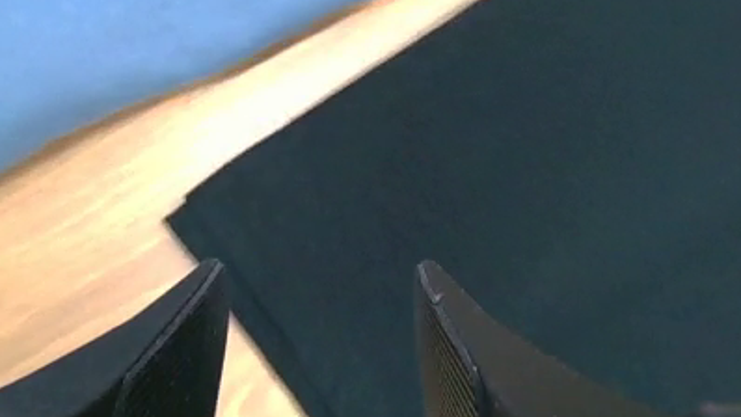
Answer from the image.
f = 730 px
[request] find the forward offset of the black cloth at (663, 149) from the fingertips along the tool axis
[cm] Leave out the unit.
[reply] 11.2
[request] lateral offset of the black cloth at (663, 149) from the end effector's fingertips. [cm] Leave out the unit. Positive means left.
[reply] -13.2
